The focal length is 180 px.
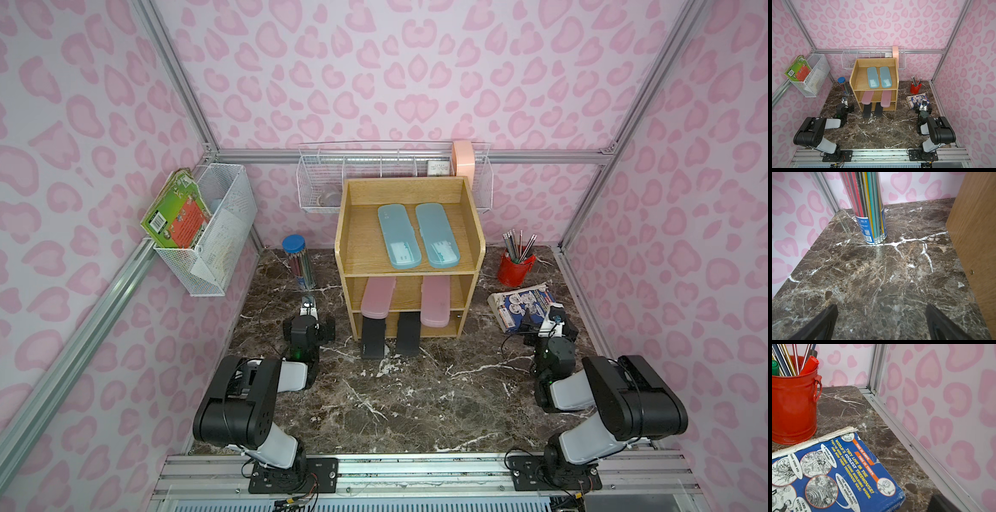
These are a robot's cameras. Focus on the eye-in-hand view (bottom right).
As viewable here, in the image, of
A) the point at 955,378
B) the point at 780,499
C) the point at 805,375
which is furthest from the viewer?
the point at 955,378

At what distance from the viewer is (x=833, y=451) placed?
0.812ft

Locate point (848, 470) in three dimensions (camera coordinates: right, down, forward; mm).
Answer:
(-48, 51, 233)

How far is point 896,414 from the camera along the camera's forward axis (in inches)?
19.99

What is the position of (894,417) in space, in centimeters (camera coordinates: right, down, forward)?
(2.3, -2.8, 49.2)

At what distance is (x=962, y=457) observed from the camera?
1.218ft

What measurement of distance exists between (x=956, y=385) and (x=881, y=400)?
0.795 feet

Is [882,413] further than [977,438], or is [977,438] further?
[882,413]

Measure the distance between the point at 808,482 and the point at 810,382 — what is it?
0.13 meters

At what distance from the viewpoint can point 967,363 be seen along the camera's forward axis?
1.096 ft

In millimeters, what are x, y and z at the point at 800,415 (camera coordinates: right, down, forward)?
(-132, -17, 256)

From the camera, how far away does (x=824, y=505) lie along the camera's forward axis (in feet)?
0.63

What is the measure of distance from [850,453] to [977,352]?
25.2 cm

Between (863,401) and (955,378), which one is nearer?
(955,378)

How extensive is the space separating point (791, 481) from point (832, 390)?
0.968ft

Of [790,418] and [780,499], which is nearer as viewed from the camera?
[780,499]

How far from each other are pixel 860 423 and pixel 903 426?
0.15 metres

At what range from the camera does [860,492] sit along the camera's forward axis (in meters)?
0.22

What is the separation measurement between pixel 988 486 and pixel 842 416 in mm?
269

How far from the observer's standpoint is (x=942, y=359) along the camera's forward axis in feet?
1.21

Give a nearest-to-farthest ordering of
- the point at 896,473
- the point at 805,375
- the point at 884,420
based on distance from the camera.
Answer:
the point at 805,375
the point at 896,473
the point at 884,420

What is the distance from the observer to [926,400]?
0.42 metres

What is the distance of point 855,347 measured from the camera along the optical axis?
1.567 ft
